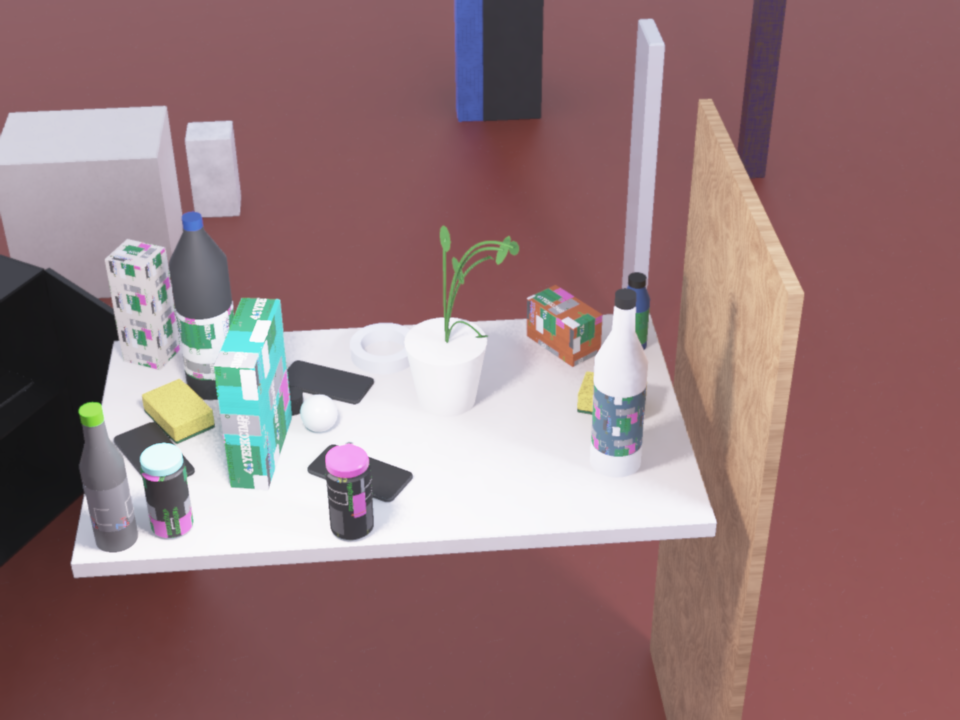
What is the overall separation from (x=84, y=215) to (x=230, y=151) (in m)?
0.553

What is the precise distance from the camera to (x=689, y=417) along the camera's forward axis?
253.7cm

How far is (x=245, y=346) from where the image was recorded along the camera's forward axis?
6.846ft

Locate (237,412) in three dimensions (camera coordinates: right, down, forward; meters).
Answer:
(-0.343, 0.074, 2.097)

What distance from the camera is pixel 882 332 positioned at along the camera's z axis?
3.976 m

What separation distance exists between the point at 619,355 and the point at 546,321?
0.361 metres

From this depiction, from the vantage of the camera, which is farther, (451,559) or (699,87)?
(699,87)

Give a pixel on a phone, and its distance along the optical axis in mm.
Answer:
(329, 382), 2377 mm

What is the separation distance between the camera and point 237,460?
2150 mm

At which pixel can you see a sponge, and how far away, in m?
[178,411], 2.275 m

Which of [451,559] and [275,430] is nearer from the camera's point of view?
[275,430]

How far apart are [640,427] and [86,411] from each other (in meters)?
0.781

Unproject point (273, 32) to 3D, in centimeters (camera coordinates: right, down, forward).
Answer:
(-77.6, -123.1, 557.7)

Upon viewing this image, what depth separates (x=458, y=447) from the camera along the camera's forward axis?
2257 millimetres

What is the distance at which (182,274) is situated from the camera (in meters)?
2.220

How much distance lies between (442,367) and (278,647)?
1.082 m

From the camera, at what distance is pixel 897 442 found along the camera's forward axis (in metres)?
3.602

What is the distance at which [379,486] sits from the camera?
2172 mm
